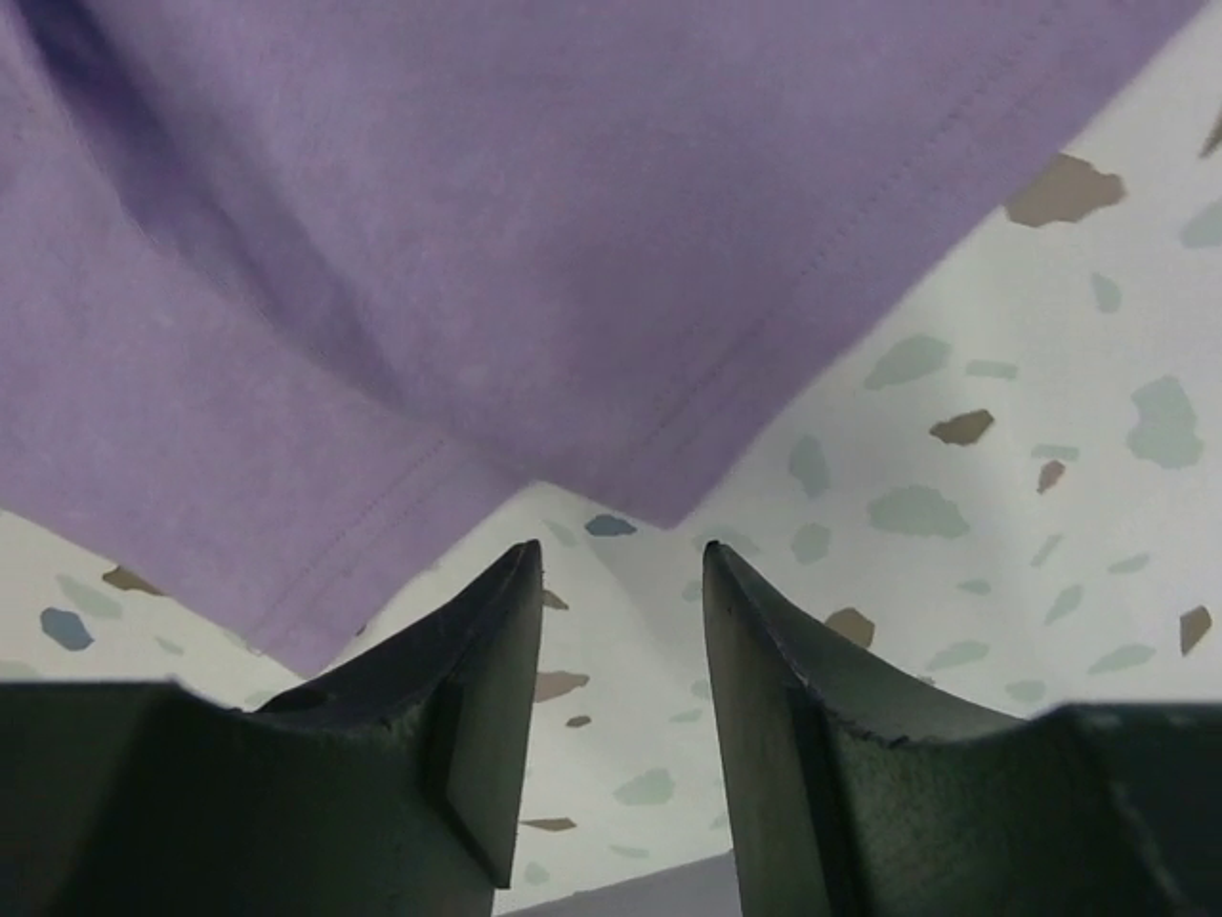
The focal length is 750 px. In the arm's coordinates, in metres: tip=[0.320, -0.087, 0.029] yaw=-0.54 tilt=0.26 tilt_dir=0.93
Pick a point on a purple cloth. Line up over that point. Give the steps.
Purple cloth: at (358, 268)
Where the gripper would land: (617, 496)
Error right in the picture ≈ -0.047 m
Error up in the picture ≈ 0.052 m
Picture right, in the arm's axes = (cos(yaw), sin(yaw)) = (cos(-0.54), sin(-0.54)) = (0.858, -0.514)
Picture up, in the arm's axes = (-sin(yaw), cos(yaw)) = (0.514, 0.858)
Move = error right × picture right + error up × picture up = -0.047 × (0.858, -0.514) + 0.052 × (0.514, 0.858) = (-0.014, 0.069) m
Goal = tip + move = (0.320, -0.087) + (-0.014, 0.069) = (0.306, -0.018) m
Distance to move = √((-0.014)² + 0.069²) = 0.070 m
Lined up to begin with (within 0.02 m)? 0.070 ≥ 0.02, so no
